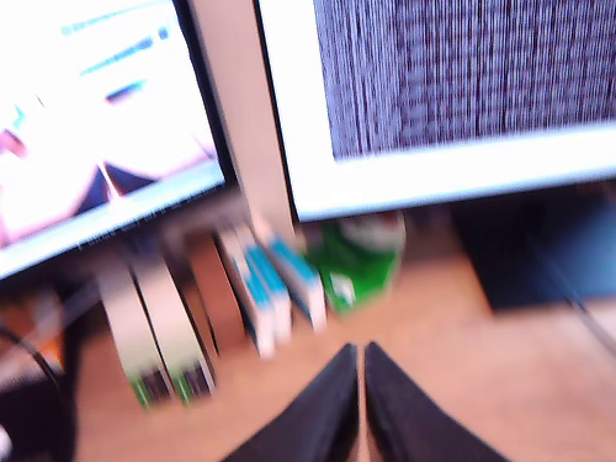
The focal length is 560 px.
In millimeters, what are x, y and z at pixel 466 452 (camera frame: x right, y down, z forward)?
(23, 33, 80)

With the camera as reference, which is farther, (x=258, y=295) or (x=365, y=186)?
(x=258, y=295)

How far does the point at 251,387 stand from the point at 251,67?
0.308 meters

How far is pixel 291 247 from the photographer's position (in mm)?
668

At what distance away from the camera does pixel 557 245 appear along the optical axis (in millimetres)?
632

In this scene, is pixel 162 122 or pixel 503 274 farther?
pixel 503 274

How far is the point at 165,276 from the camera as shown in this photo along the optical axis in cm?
60.9

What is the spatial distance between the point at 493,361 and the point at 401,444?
0.472 meters

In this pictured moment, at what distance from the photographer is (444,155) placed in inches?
19.28

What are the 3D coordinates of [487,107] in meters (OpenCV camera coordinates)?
(0.153, -0.105, 0.469)

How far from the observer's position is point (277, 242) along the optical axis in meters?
0.640

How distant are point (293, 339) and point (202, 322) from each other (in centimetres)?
10.2

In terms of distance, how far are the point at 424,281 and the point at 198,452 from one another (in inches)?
11.71

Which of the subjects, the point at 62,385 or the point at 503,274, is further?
the point at 503,274

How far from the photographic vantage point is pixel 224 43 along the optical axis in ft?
1.744

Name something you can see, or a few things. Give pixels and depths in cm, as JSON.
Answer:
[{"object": "table", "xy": [456, 348], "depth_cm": 53.8}]

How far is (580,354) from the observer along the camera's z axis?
51.0cm

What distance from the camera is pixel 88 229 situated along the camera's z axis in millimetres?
492
